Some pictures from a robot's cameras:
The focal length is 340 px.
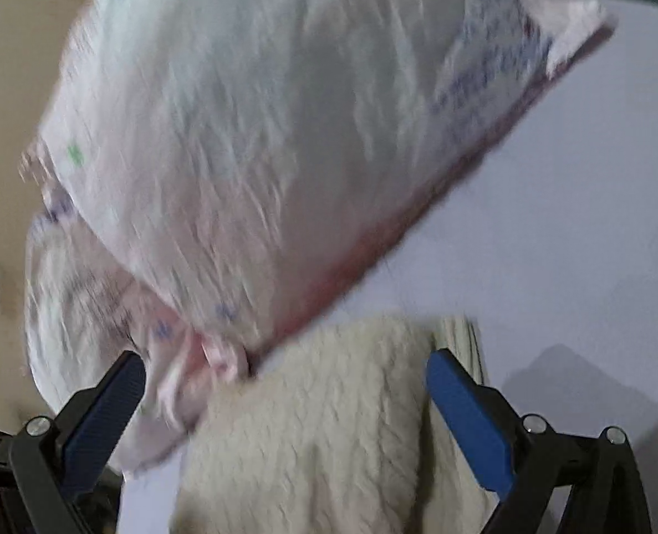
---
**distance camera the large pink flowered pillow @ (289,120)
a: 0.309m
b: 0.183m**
b

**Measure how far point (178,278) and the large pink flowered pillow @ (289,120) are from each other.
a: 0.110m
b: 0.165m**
b

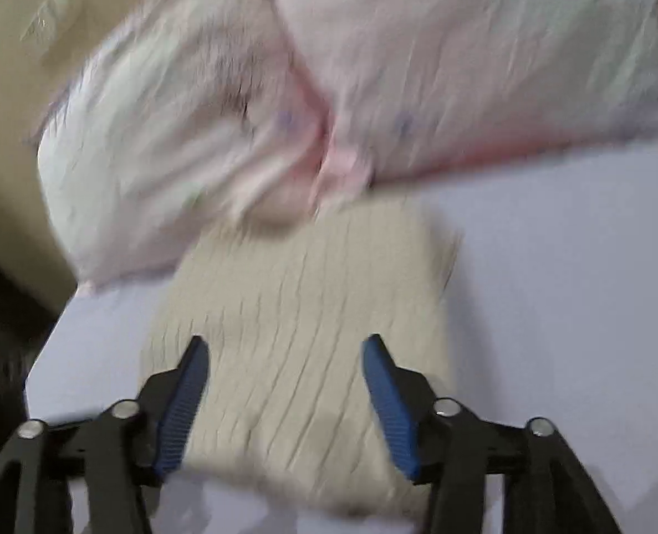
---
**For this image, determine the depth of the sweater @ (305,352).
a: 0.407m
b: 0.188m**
b

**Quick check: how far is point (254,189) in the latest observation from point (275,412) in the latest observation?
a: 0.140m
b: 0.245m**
b

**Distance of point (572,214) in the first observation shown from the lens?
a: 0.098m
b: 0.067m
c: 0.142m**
c

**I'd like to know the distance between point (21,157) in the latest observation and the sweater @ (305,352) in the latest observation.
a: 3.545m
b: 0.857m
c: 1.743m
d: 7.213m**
b

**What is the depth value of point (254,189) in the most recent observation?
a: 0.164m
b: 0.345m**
b

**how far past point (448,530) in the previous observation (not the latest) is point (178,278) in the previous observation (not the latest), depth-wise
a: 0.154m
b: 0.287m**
a

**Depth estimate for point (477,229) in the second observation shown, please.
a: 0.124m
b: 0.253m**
b

